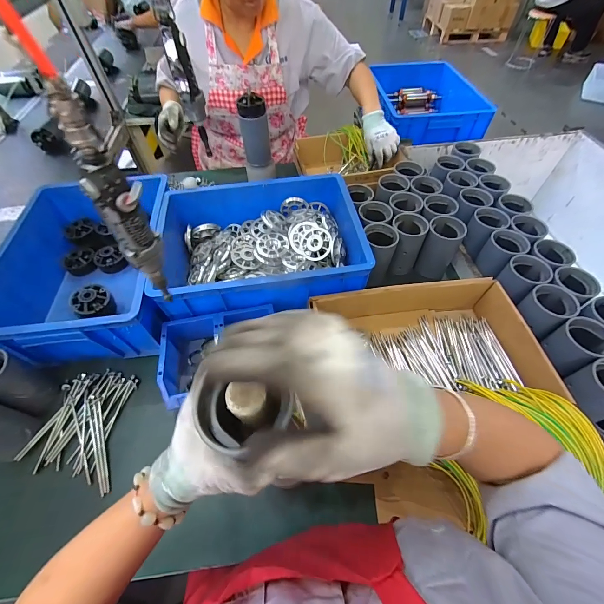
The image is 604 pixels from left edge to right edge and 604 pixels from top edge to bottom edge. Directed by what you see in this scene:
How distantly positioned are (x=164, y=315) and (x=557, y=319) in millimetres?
710

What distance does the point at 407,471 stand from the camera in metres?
0.471

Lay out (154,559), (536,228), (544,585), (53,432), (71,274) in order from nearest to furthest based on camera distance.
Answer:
(544,585), (154,559), (53,432), (536,228), (71,274)

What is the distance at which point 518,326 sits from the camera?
524 mm

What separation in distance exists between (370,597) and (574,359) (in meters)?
0.487

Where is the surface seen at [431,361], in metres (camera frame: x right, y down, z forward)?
(0.239, 0.109, 0.548)

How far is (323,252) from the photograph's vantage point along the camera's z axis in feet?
2.099

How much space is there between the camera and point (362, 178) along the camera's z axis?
810 mm

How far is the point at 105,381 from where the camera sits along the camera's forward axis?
56.2cm

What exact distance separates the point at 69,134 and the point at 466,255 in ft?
2.309

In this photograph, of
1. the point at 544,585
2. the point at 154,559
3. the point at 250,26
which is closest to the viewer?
the point at 544,585

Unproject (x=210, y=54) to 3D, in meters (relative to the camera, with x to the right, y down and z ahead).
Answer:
(-0.254, -0.684, 0.821)

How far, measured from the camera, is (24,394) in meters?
0.522

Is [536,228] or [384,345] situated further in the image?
[536,228]

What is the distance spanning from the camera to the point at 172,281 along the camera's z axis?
25.29 inches

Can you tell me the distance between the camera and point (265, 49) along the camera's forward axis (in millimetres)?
822

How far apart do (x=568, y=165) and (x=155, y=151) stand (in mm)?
1637

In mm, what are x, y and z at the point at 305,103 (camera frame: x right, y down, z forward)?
(10, -658, 988)

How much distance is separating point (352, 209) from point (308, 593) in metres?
0.585

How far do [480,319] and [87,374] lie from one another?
2.558 feet

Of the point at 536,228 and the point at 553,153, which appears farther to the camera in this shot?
the point at 553,153

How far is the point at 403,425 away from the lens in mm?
189

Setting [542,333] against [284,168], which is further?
[284,168]
